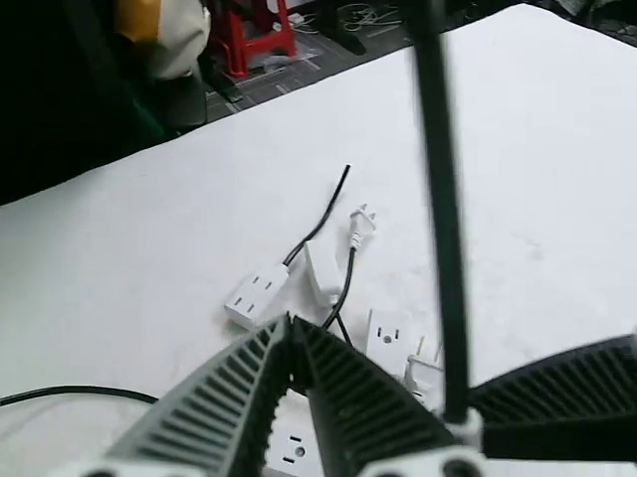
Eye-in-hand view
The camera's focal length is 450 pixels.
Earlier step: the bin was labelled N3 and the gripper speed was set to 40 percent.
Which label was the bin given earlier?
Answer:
The bin was labelled N3.
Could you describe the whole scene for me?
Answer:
A gripper with black ribbed fingers reaches over a white surface scattered with electrical pieces and dark cords. Beyond the edge of the surface, the floor is darker and cluttered, with something red standing on it.
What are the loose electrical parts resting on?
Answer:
On a white tabletop
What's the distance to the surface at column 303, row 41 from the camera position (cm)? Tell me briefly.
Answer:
Looks like 228.7 cm.
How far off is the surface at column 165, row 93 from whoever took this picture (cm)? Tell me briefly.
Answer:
65.9 cm.
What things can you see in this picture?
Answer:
I can see white electrical sockets, a plug, dark cables, a white tabletop, a red stool in the background and the black ribbed fingers of a gripper.
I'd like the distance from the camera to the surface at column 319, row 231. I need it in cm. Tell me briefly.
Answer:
Looks like 39.8 cm.
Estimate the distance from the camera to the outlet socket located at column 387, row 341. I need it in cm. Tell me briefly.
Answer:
Its depth is about 30.3 cm.
